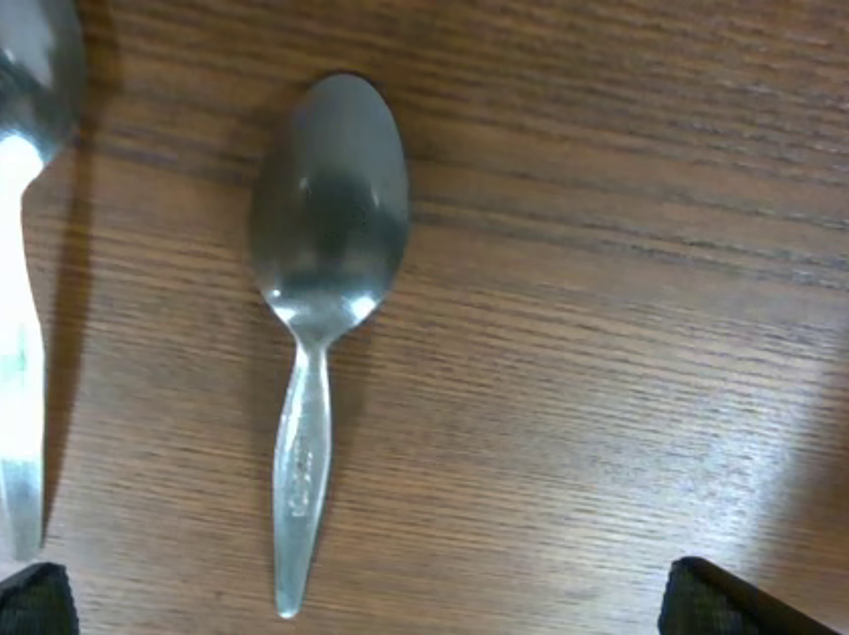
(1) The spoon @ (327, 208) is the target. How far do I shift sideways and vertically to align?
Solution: left: 0.7 cm, up: 4.6 cm
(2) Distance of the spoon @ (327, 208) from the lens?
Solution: 11.4 cm
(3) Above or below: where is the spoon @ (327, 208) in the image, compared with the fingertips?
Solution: above
